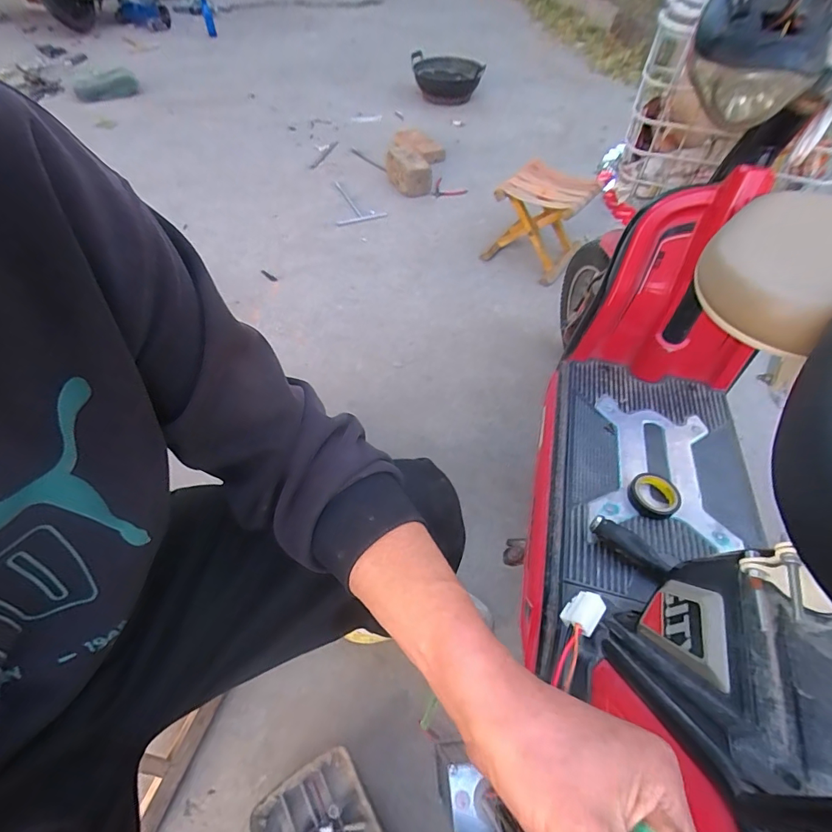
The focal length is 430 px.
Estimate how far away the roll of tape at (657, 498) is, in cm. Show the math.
Edge pixels: (628, 497), (681, 497)
Actual size ≈ 7.1 cm
Apparent size = 681 − 628 = 53 px
Distance = focal length × actual size / apparent size = 430 × 7.1 / 53 = 57.6 cm
